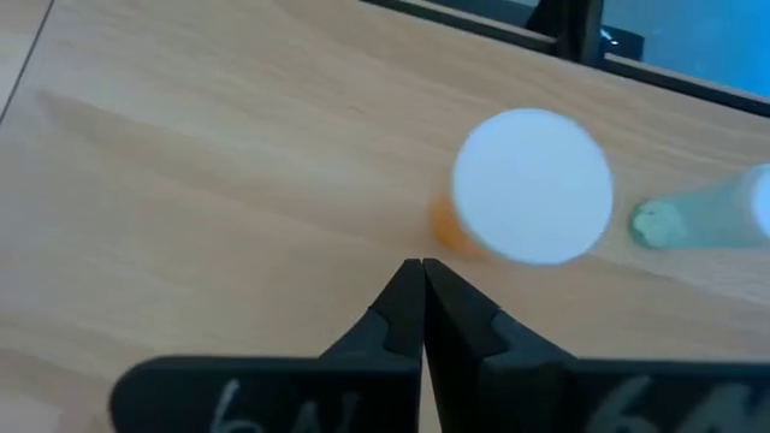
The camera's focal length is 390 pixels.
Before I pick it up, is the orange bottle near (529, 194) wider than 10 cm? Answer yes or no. no
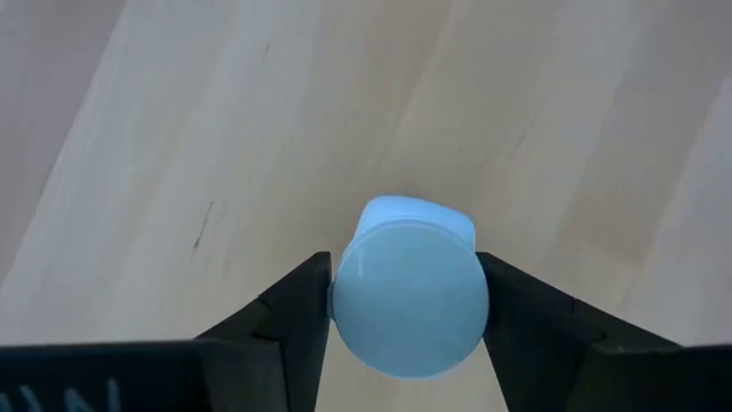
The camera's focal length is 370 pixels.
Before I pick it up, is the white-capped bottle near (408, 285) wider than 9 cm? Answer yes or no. no
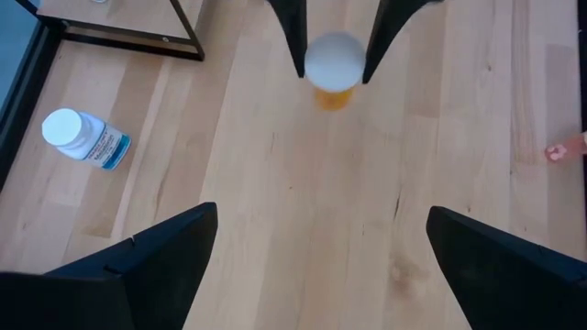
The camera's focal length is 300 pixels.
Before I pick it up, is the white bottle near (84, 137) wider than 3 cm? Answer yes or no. yes
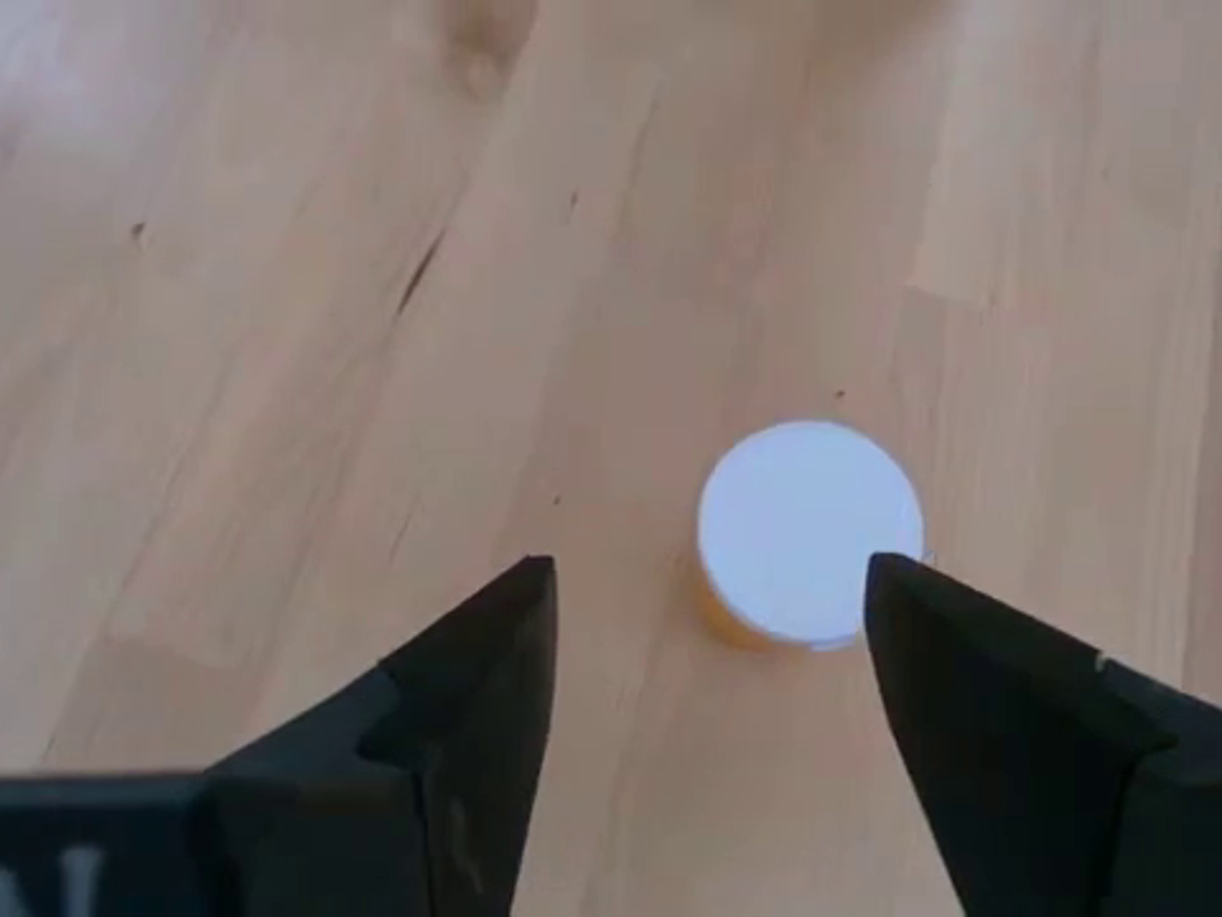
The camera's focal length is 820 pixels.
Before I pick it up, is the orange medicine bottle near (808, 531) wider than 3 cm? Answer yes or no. yes
